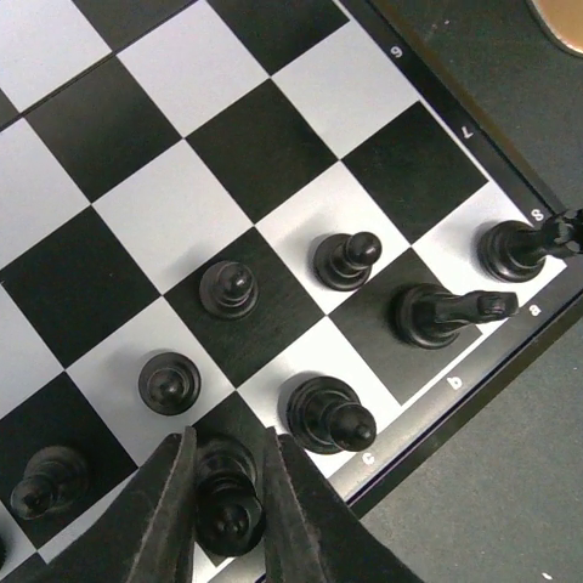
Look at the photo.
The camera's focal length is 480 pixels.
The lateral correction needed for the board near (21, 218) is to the left.
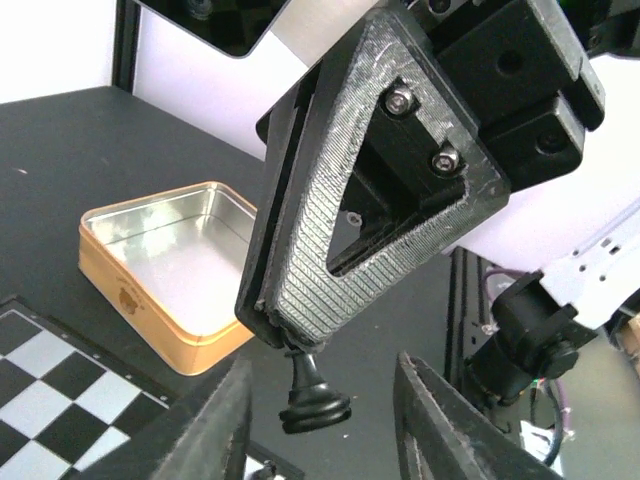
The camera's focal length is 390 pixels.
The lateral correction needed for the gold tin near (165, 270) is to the left.
